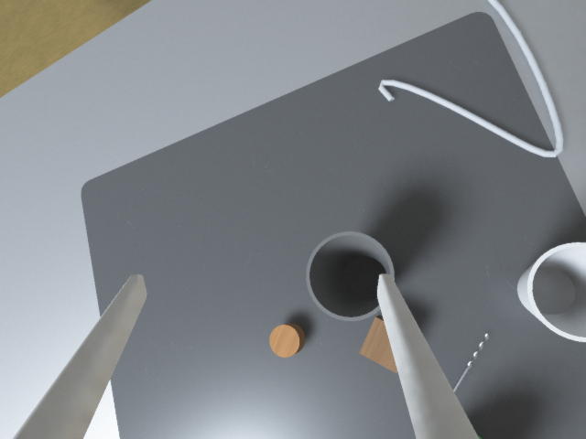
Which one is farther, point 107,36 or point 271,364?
point 107,36

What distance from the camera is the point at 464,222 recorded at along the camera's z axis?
1.301 feet

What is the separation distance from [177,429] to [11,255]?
13.03 inches

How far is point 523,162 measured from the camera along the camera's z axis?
15.32 inches

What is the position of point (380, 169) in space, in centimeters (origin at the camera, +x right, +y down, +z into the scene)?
(9.0, -5.1, 42.9)

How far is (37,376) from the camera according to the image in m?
0.521

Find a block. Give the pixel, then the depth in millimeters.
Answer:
(379,345), 369 millimeters

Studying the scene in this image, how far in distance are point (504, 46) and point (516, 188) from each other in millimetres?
143

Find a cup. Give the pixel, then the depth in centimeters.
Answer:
[347, 275], 41.8 centimeters

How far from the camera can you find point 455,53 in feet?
1.391

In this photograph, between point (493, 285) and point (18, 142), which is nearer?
point (493, 285)

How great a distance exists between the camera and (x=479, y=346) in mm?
374

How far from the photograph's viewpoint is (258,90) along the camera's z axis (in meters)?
0.488

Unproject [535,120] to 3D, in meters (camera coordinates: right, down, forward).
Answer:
(0.226, -0.093, 0.391)

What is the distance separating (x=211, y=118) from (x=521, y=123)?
0.333 m

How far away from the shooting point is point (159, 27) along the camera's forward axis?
54.8cm

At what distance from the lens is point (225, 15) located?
20.43 inches

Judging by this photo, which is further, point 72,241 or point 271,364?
point 72,241

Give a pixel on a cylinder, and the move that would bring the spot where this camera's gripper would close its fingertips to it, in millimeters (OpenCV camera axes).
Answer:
(287, 339), offset (5, 95, 264)

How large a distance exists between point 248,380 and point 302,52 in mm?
366
